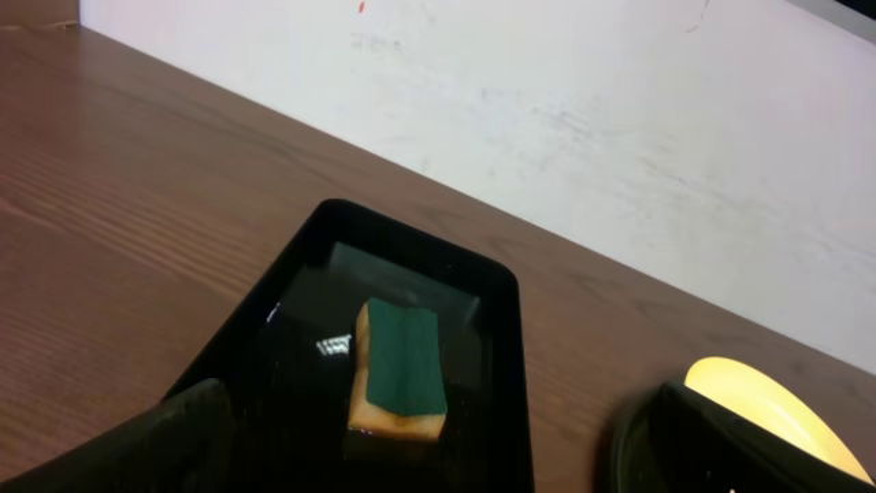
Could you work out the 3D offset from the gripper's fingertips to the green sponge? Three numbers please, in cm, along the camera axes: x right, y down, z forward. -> (-2.1, 5.0, 17.0)
